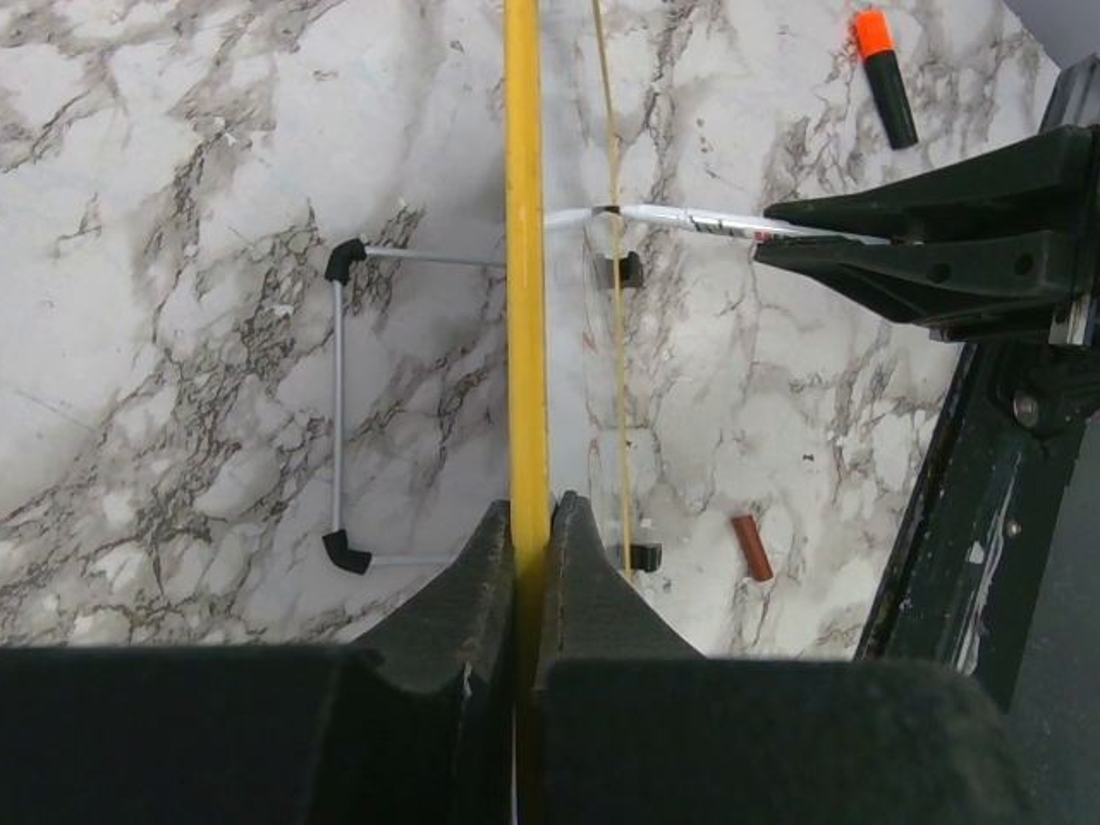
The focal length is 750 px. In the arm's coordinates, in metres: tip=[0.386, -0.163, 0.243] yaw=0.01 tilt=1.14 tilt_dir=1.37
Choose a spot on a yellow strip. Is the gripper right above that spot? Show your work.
Yellow strip: pixel (525, 310)
Where the gripper would land: (361, 556)
Gap right in the picture ≈ -0.018 m (as if seen from straight overhead; perspective puts the point's pixel right of the landing spot)
Gap up in the picture ≈ 0.027 m
Picture right, in the arm's axes = (cos(yaw), sin(yaw)) = (cos(0.01), sin(0.01)) = (1.000, 0.010)
Picture up, in the arm's axes = (-sin(yaw), cos(yaw)) = (-0.010, 1.000)
Move = gap right · picture right + gap up · picture up = -0.018 · (1.000, 0.010) + 0.027 · (-0.010, 1.000) = (-0.018, 0.027) m
New position = tip + move = (0.386, -0.163) + (-0.018, 0.027) = (0.368, -0.136) m
Distance to move = √((-0.018)² + 0.027²) = 0.032 m
Lined up (within 0.02 m)? 0.032 ≥ 0.02, so no
